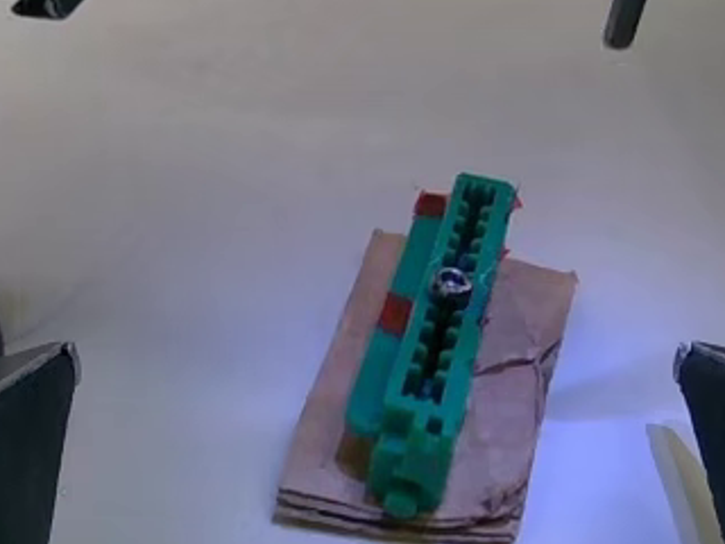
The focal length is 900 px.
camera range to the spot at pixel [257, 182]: 6 inches
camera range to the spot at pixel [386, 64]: 7 inches
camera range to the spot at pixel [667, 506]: 4 inches
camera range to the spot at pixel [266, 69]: 7 inches
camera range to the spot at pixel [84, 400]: 4 inches
